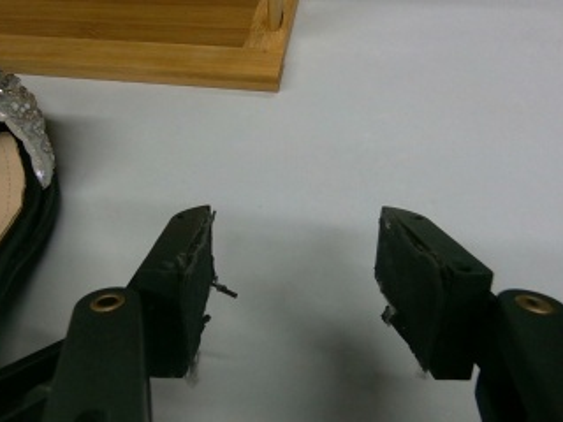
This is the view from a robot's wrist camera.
What's nearer the camera in this picture, the point at (x=484, y=315) or the point at (x=182, y=97)? Reply in plain English.
That's the point at (x=484, y=315).
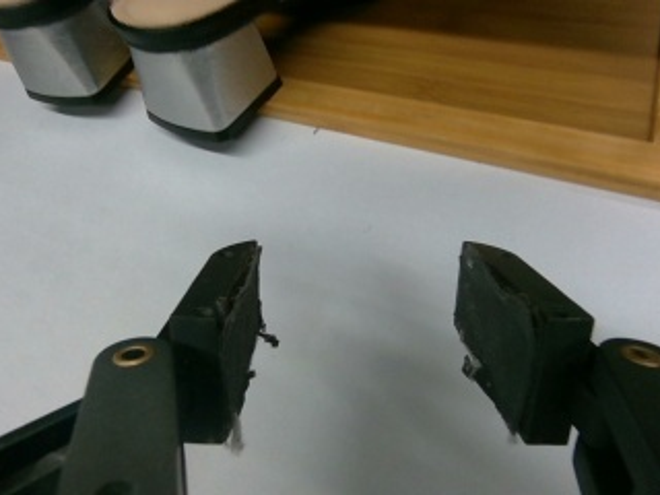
What's nearer the camera in this picture, the point at (x=29, y=357) or the point at (x=283, y=151)? Reply in plain English.
That's the point at (x=29, y=357).
